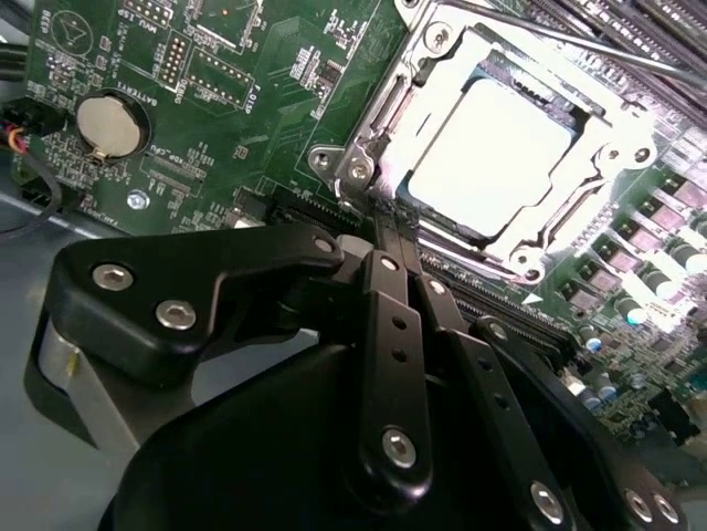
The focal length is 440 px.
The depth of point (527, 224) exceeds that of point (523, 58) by 26 millimeters.
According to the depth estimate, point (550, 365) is 188 millimeters from the camera.
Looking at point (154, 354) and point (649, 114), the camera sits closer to point (154, 354).
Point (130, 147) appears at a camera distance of 144 millimeters.
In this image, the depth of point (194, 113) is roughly 144 millimeters.
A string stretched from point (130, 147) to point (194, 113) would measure 24 millimeters.
